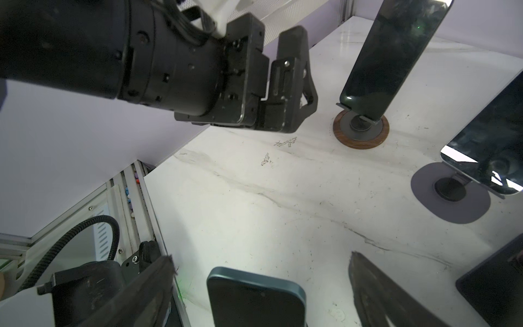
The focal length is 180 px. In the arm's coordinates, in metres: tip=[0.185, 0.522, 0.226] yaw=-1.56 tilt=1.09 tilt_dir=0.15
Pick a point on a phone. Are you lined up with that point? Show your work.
Phone: at (242, 288)
Spot straight below the gripper: (295, 281)
Gap right in the image: about -0.019 m
Gap up in the image: about -0.010 m
Image right, in the arm's axes = (cos(yaw), sin(yaw)) = (cos(-1.56), sin(-1.56)) = (0.011, -1.000)
Image up, in the arm's axes = (-sin(yaw), cos(yaw)) = (1.000, 0.011)
Move = gap right * image right + gap up * image up = -0.019 * (0.011, -1.000) + (-0.010) * (1.000, 0.011) = (-0.010, 0.019) m
Target = tip + move = (0.185, 0.522) + (-0.010, 0.019) = (0.175, 0.541) m
Distance to move = sqrt((-0.010)^2 + 0.019^2) = 0.021 m
Lined up (within 0.02 m)? 0.021 >= 0.02, so no
